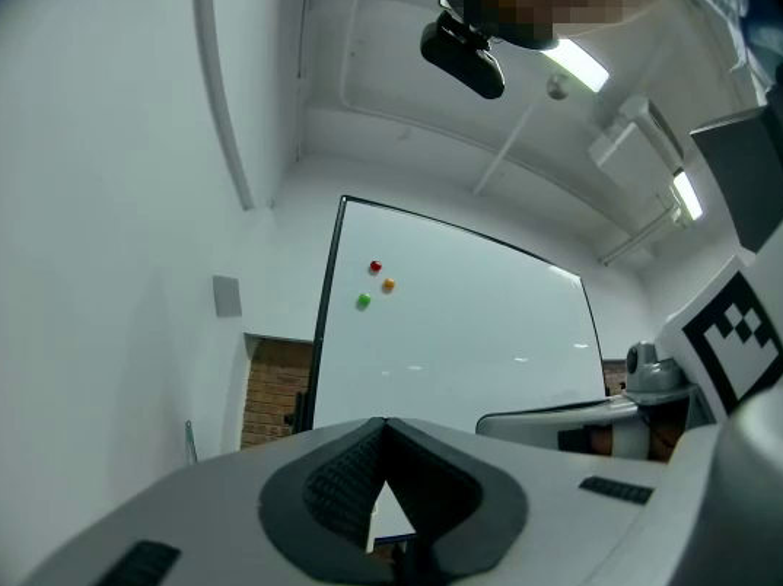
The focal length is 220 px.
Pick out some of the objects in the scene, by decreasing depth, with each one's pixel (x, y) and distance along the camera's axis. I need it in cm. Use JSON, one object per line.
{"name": "grey wall plate", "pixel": [228, 303], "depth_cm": 99.0}
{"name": "whiteboard", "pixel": [422, 318], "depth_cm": 54.3}

